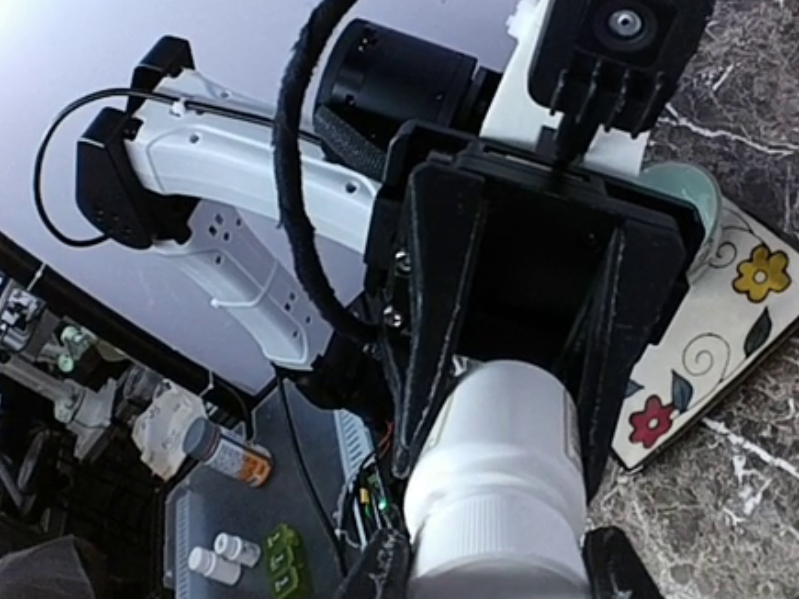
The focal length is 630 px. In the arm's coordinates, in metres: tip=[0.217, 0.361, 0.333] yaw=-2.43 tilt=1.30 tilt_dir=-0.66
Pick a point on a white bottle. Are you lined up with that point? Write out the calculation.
White bottle: at (498, 592)
Where the gripper would land if lowered straight down: (497, 556)
Gap right in the image ≈ 0.008 m
Gap up in the image ≈ -0.009 m
Image right, in the arm's axes = (cos(yaw), sin(yaw)) = (cos(-2.43), sin(-2.43)) = (-0.757, -0.653)
Image up, in the arm's axes = (-sin(yaw), cos(yaw)) = (0.653, -0.757)
Move = gap right × image right + gap up × image up = 0.008 × (-0.757, -0.653) + (-0.009) × (0.653, -0.757) = (-0.012, 0.002) m
New position = tip + move = (0.217, 0.361) + (-0.012, 0.002) = (0.205, 0.363) m
Distance to move = √((-0.012)² + 0.002²) = 0.012 m
Lined up (within 0.02 m)? 0.012 < 0.02, so yes
